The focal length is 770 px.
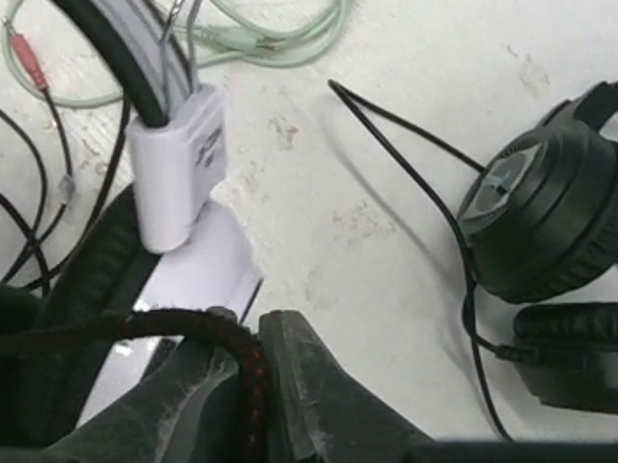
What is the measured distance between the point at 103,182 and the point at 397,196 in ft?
0.559

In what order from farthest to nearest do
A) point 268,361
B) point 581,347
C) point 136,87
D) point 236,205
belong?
point 236,205, point 581,347, point 136,87, point 268,361

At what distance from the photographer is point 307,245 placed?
44.3 cm

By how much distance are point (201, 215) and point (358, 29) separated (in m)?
0.270

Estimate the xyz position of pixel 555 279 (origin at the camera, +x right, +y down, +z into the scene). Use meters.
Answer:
(0.118, 0.023, 0.375)

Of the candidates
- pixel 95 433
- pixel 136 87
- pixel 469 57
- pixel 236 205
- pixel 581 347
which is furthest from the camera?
pixel 469 57

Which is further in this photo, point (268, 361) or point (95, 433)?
point (268, 361)

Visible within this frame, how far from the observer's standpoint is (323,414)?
8.8 centimetres

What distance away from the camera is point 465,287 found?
1.497 feet

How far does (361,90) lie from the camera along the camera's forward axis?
1.511 ft

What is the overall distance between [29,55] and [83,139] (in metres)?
0.056

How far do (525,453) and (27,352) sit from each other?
207 millimetres

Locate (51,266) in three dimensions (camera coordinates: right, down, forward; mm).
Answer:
(-143, 19, 417)

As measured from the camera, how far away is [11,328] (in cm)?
26.5

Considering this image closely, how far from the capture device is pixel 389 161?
1.503 ft

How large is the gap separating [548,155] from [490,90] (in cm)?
10.6

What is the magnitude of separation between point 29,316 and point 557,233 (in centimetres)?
24.1

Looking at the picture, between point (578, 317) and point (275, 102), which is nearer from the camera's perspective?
point (578, 317)

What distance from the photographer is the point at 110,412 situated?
0.088 meters

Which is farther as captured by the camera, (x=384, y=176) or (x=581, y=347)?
(x=384, y=176)

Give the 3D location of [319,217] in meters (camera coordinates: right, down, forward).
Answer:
(0.006, -0.008, 0.446)

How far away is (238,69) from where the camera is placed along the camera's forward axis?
0.449 metres

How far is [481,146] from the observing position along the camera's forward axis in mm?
469
